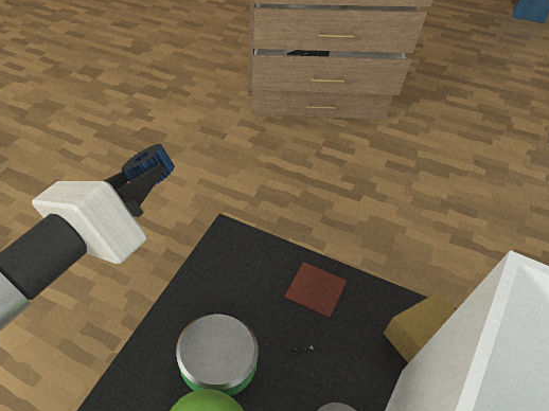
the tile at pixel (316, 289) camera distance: 51 centimeters
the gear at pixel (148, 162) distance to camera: 36 centimeters
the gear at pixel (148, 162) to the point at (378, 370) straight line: 32 centimeters
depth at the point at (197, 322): 44 centimeters
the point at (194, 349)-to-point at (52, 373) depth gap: 61 centimeters
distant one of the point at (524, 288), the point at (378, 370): the point at (378, 370)
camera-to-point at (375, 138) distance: 175 centimeters
